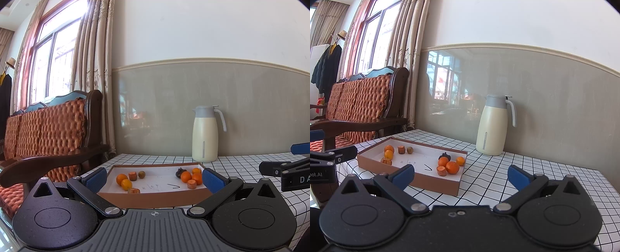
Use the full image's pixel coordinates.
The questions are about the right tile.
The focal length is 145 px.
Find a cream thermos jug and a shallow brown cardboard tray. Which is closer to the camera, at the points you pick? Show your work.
Cream thermos jug: at (494, 126), depth ≈ 60.8 cm
Shallow brown cardboard tray: at (427, 182), depth ≈ 33.8 cm
Compare the depths: 33.8 < 60.8
Answer: shallow brown cardboard tray
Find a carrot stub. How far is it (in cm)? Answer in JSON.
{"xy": [441, 171], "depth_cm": 41.6}
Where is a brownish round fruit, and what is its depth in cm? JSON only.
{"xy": [410, 149], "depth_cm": 53.1}
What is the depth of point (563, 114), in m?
0.583
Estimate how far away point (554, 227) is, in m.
0.037
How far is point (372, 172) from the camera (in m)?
0.361
